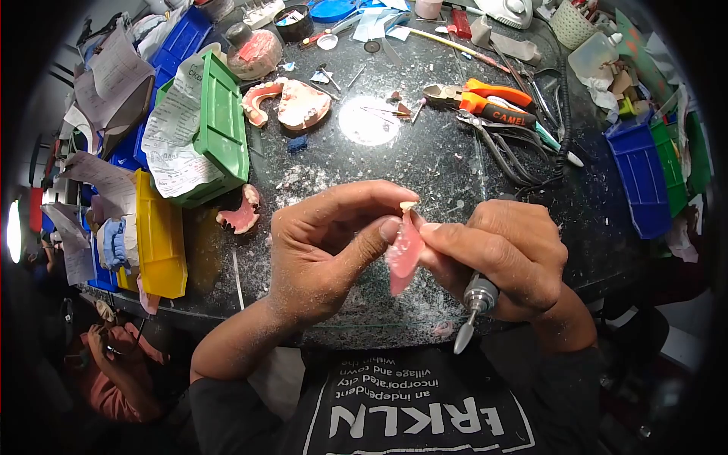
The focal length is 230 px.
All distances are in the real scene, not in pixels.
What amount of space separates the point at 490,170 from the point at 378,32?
0.221 meters

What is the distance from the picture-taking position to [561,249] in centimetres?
8.9

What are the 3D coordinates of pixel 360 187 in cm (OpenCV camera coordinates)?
(-0.2, -2.6, 12.4)

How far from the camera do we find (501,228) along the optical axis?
0.100 meters

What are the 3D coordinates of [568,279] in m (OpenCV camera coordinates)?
(0.298, 0.065, 0.236)

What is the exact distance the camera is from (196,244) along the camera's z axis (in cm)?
25.9

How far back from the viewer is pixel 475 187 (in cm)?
24.0

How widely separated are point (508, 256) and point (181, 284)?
362 mm

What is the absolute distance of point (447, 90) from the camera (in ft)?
0.709

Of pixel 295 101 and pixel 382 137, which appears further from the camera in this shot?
pixel 382 137

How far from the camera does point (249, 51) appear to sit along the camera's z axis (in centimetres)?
19.2

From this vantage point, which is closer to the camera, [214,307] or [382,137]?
[214,307]

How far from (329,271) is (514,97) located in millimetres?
301

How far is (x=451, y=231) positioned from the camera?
0.110 metres

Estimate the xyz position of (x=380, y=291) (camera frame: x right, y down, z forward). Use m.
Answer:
(0.019, 0.062, 0.251)

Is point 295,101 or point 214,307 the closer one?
point 295,101

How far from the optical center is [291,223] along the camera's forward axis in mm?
132

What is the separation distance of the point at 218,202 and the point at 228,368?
20.2 centimetres

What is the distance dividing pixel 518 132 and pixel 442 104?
0.107m

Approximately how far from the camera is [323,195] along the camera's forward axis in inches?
5.04

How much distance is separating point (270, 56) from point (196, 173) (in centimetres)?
17.3
